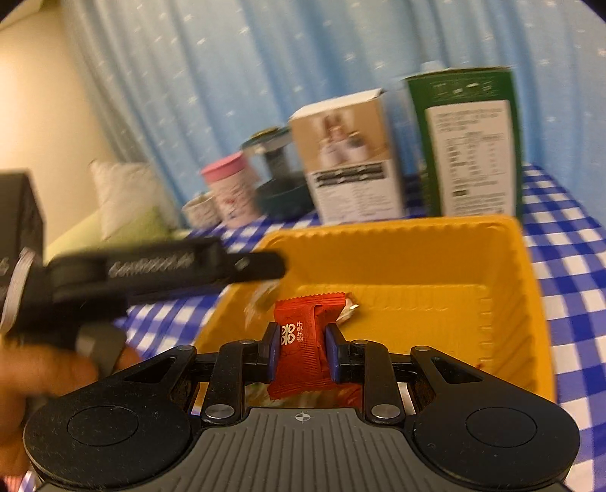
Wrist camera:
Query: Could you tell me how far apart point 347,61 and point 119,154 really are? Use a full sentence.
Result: As the crow flies, point 347,61 to point 119,154 is 133.0 centimetres.
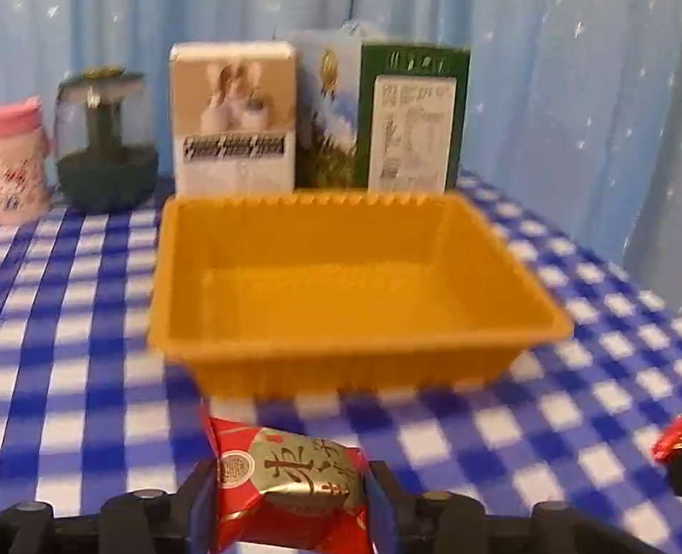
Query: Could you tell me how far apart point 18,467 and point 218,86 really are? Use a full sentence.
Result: As the crow flies, point 18,467 to point 218,86 is 41.9 centimetres.
